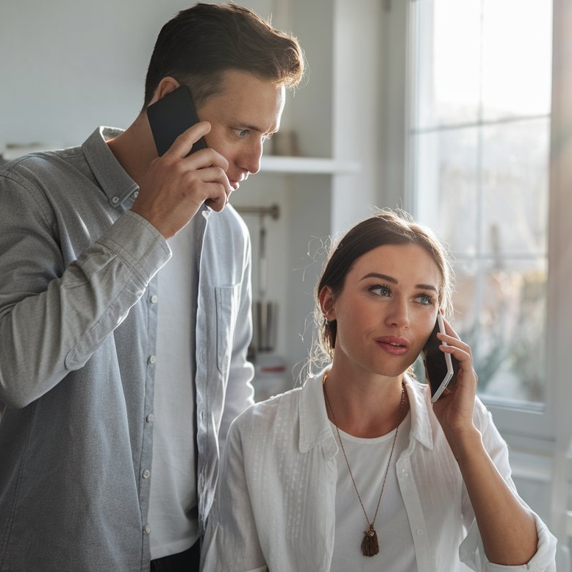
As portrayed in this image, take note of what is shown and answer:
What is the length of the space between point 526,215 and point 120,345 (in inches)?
68.4

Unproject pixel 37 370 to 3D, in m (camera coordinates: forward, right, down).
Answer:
(1.25, -0.33, 0.11)

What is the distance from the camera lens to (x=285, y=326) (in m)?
3.40

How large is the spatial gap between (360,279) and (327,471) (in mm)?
330

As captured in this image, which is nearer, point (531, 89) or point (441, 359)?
point (441, 359)

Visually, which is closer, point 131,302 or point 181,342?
point 131,302

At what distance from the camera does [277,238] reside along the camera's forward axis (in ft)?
11.2

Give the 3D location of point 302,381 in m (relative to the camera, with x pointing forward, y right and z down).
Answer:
(3.32, 0.06, 0.33)

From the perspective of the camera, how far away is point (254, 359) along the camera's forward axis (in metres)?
3.29

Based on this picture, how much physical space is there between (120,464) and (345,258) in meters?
0.53

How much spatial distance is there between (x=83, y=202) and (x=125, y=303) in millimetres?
248

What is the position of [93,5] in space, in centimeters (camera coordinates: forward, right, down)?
(304, -61, -88)

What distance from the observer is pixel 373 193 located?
3.35m

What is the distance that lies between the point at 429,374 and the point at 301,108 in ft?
6.63

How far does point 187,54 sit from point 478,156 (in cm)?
175

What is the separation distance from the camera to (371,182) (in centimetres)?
334

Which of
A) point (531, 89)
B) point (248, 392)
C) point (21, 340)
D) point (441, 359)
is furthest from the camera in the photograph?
point (531, 89)

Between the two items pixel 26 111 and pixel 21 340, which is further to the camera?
pixel 26 111

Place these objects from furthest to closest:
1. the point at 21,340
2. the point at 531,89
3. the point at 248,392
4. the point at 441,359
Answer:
1. the point at 531,89
2. the point at 248,392
3. the point at 441,359
4. the point at 21,340

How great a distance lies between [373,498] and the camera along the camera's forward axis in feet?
4.95

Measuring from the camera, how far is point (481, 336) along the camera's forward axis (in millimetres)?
3025

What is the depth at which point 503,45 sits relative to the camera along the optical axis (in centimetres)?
295

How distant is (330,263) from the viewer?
5.68 ft
